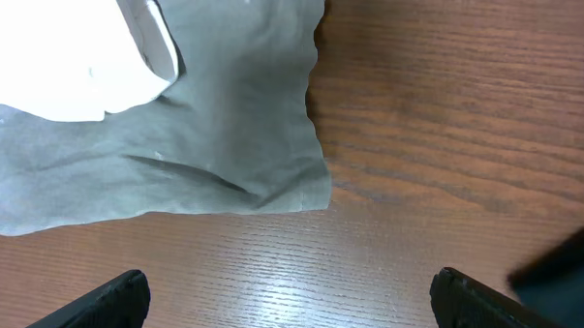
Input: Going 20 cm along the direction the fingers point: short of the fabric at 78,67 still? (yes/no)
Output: No
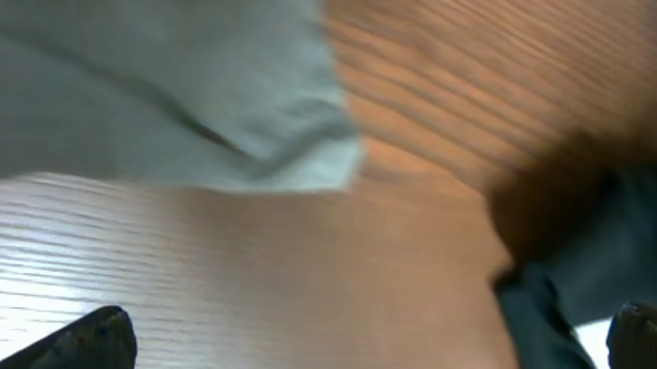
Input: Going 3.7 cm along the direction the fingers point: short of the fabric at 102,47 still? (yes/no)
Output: Yes
